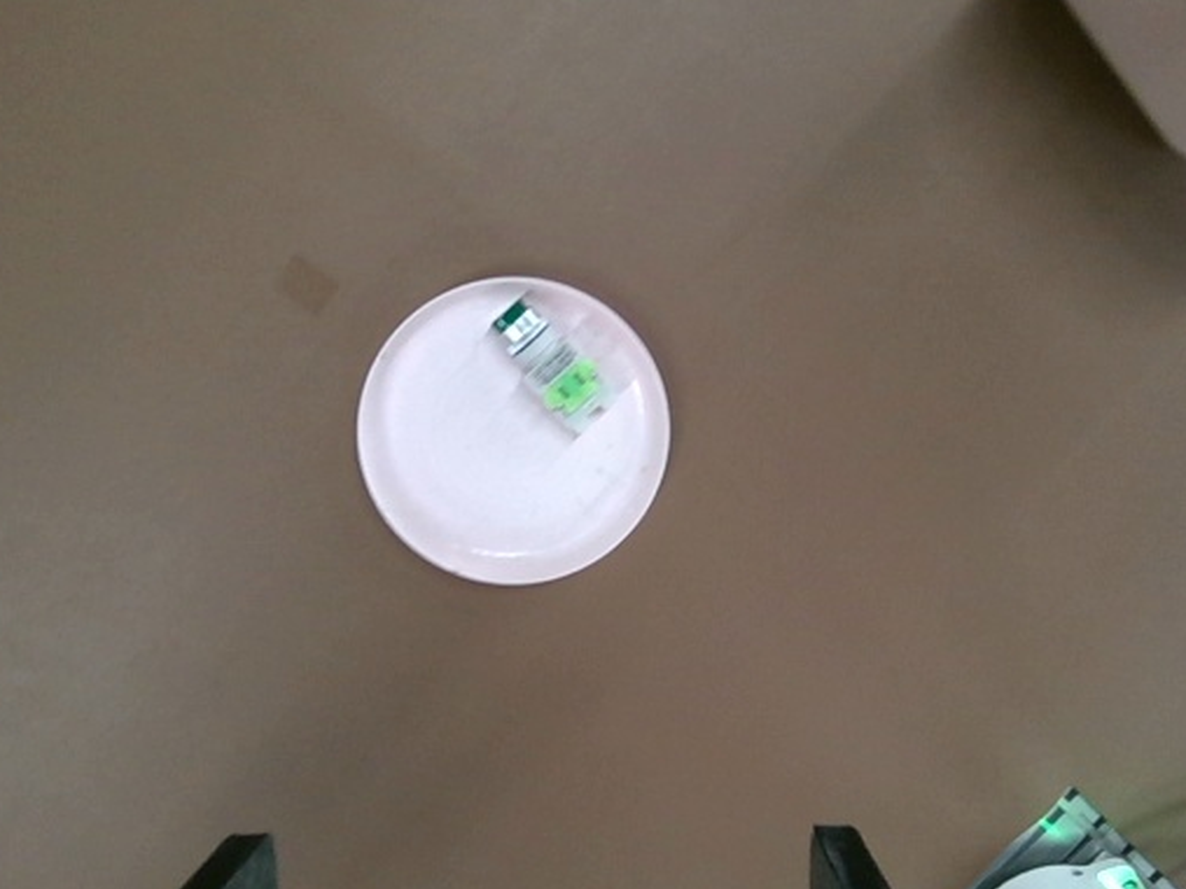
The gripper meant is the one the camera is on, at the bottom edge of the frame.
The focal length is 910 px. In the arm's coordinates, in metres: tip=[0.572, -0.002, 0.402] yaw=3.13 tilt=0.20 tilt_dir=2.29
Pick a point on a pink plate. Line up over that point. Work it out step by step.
Pink plate: at (437, 477)
Where the gripper would land: (499, 454)
Error right in the image ≈ -0.038 m
Error up in the image ≈ -0.012 m
Image right, in the arm's axes = (cos(yaw), sin(yaw)) = (cos(3.13), sin(3.13)) = (-1.000, 0.012)
Image up, in the arm's axes = (-sin(yaw), cos(yaw)) = (-0.012, -1.000)
Move = error right × image right + error up × image up = -0.038 × (-1.000, 0.012) + (-0.012) × (-0.012, -1.000) = (0.038, 0.012) m
Goal = tip + move = (0.572, -0.002) + (0.038, 0.012) = (0.610, 0.010) m
Length of the move = √(0.038² + 0.012²) = 0.040 m
Lined up already (within 0.02 m)? 0.040 ≥ 0.02, so no
